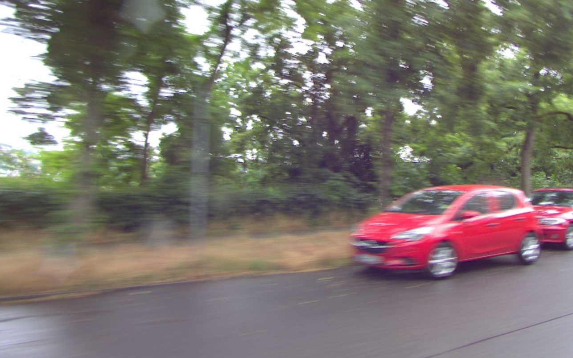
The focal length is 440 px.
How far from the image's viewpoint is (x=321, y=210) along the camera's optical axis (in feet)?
46.8

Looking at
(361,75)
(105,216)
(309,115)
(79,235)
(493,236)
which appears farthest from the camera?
(309,115)

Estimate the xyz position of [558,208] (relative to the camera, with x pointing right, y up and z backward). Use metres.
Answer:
(6.46, -0.68, -10.45)

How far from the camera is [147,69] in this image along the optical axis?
9.09m

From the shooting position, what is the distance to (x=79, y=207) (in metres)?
6.73

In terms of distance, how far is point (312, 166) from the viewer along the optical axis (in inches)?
621

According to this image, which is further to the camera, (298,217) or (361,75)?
(298,217)

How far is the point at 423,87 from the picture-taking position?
10295mm

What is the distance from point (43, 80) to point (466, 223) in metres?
9.20

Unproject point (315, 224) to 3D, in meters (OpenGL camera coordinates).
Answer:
(0.87, -1.32, -13.45)

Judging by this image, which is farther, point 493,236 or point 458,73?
point 458,73

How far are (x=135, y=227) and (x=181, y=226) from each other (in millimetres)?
1182

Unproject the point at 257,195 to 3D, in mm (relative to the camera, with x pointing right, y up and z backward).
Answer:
(-857, -474, -12860)

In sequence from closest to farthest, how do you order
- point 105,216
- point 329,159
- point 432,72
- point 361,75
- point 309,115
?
1. point 361,75
2. point 432,72
3. point 105,216
4. point 329,159
5. point 309,115

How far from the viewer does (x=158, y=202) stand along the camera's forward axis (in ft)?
37.0

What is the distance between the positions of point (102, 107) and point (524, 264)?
778cm

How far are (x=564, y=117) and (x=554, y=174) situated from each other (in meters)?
17.3

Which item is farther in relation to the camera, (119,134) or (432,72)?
(119,134)

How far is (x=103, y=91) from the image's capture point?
683cm

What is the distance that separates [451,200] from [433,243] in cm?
86

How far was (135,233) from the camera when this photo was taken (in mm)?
10767

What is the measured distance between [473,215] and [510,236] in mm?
1144

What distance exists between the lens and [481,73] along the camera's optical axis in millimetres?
11687
